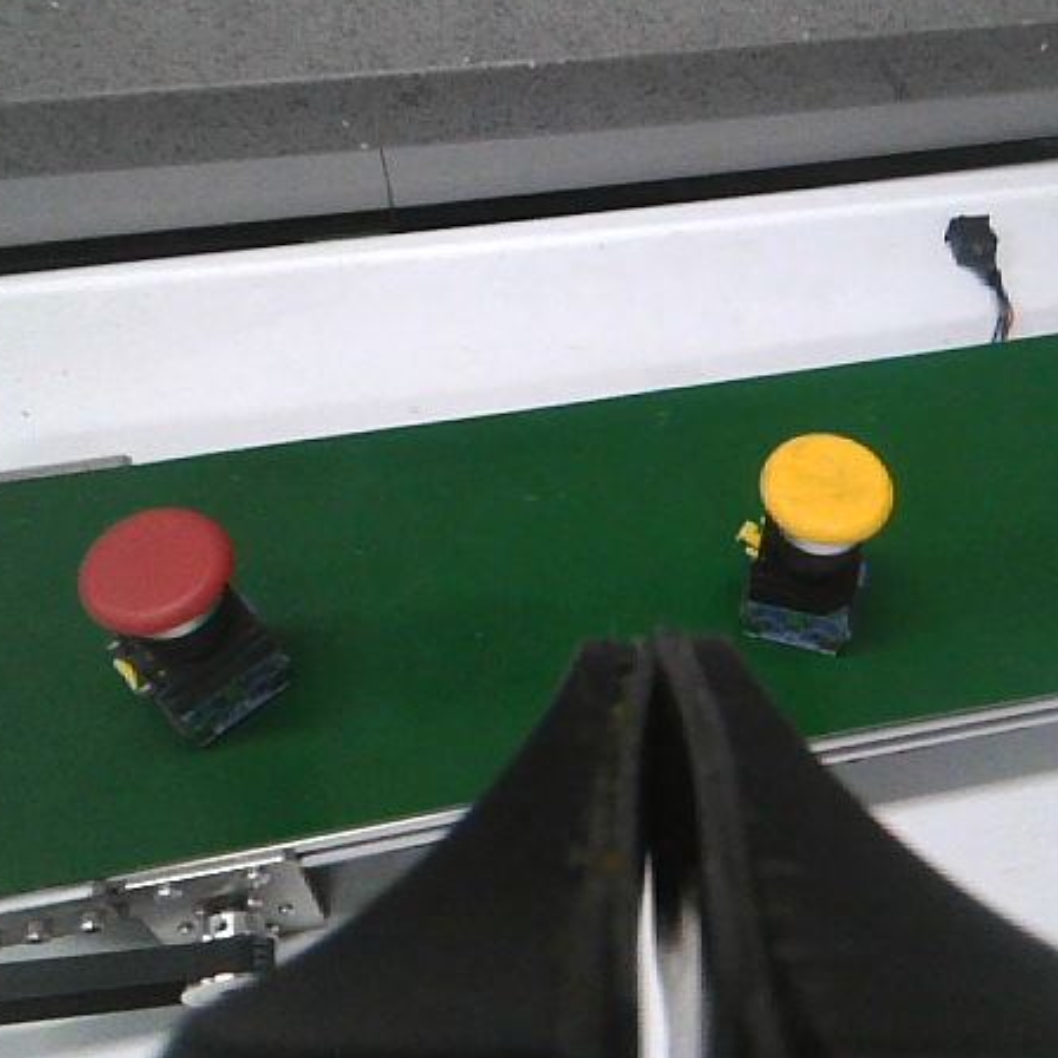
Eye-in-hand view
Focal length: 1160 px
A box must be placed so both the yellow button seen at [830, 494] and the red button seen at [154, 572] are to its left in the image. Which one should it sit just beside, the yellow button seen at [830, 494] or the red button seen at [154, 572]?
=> The yellow button
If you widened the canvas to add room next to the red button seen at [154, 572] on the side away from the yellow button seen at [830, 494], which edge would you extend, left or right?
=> Left
